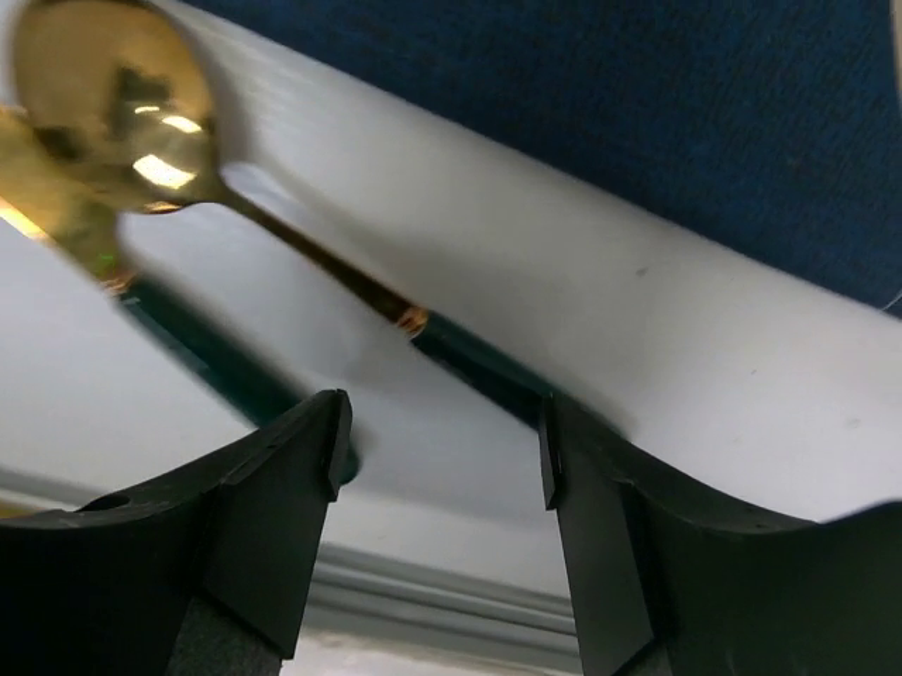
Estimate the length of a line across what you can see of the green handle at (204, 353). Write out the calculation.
Actual size ≈ 1.3 cm
Opposite edges: (190, 371), (222, 333)
Size in the image = √((222 − 190)² + (371 − 333)²) = 50 px
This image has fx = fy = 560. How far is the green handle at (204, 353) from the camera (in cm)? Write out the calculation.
Distance = focal length × actual size ÷ size in the image = 560 × 1.3 ÷ 50 = 14.6 cm
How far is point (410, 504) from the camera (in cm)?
18.9
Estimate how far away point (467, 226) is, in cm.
13.5
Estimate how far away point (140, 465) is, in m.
0.172
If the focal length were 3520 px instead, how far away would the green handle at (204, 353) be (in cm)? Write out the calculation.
Distance = focal length × actual size ÷ size in the image = 3520 × 1.3 ÷ 50 = 91.5 cm
